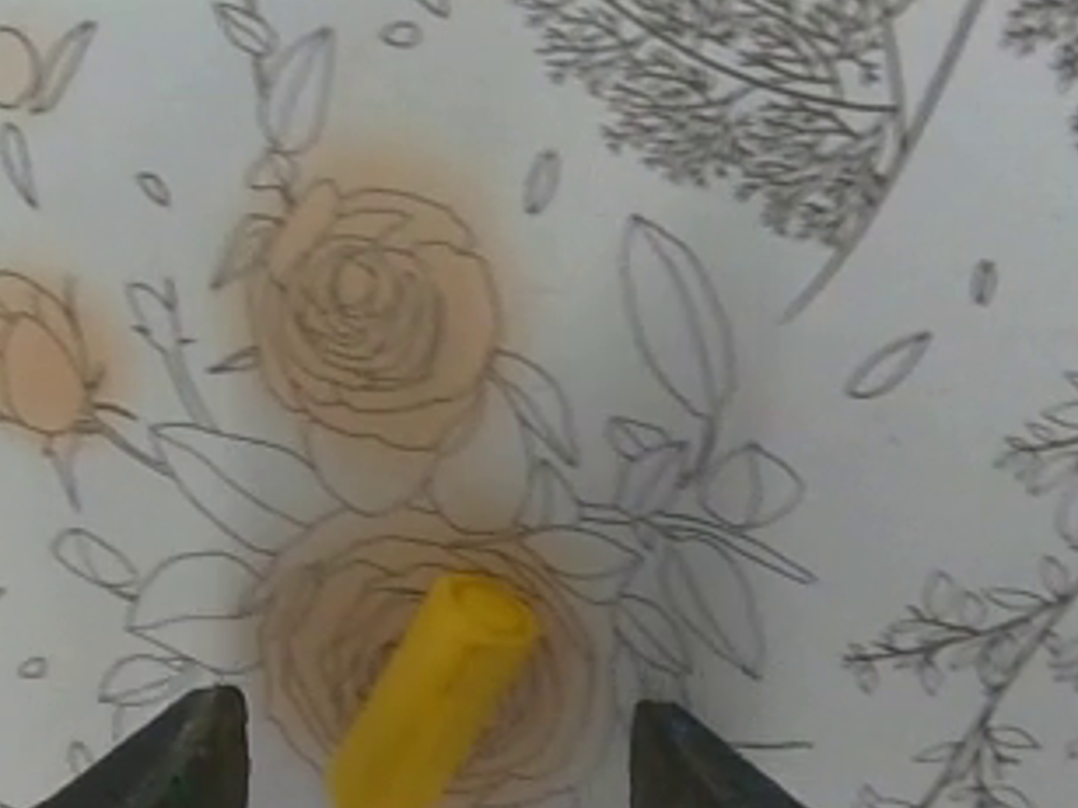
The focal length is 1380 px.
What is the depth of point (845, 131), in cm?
12.3
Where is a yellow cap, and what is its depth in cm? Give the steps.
Location: (470, 634)
Edge pixels: (380, 680), (476, 737)
Size in pixels = sqrt((476 - 380)**2 + (737 - 680)**2) = 112 px
Real size ~ 1.2 cm
Distance from the camera = focal length * real size / size in pixels = 1380 * 1.2 / 112 = 14.8 cm
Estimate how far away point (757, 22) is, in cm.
12.1
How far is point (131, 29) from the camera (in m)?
0.13
